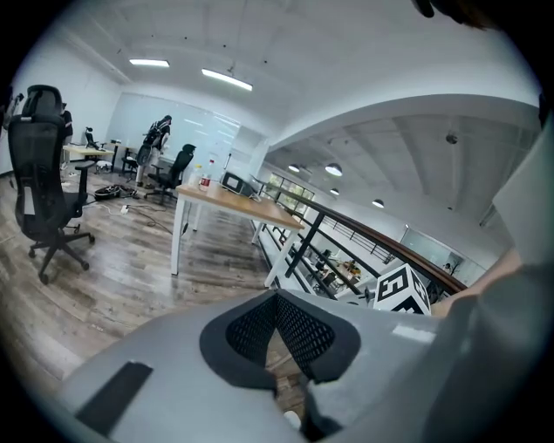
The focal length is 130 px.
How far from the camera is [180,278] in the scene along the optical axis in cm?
93.9

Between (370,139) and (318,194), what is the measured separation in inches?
182.13

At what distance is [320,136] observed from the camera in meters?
4.271

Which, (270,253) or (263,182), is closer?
(270,253)

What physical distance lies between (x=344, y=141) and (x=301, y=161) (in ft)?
9.473

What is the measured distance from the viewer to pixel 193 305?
0.788 m

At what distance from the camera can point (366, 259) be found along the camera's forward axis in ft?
18.102

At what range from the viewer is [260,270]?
1.561 metres

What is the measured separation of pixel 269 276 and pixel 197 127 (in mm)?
4384

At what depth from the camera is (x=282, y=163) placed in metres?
6.508

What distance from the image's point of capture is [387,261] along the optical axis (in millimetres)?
4622

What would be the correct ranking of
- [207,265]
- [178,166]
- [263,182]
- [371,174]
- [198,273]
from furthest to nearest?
[371,174] > [263,182] > [178,166] > [207,265] > [198,273]

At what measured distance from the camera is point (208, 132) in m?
3.215

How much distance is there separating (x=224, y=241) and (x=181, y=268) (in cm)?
80.3

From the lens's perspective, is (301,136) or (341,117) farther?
(301,136)

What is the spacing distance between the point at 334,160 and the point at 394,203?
3494 mm

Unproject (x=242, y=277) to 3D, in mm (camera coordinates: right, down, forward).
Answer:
(-365, 603, 1323)

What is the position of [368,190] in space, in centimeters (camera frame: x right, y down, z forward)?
(488.6, -166.8, 612.6)

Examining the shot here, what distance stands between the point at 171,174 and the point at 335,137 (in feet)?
15.858

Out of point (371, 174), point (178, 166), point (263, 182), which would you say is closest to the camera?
point (178, 166)

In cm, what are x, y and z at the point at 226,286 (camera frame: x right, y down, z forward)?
(-47.4, 61.0, 111.7)

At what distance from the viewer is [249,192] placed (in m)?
1.322

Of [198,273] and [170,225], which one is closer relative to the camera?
[198,273]
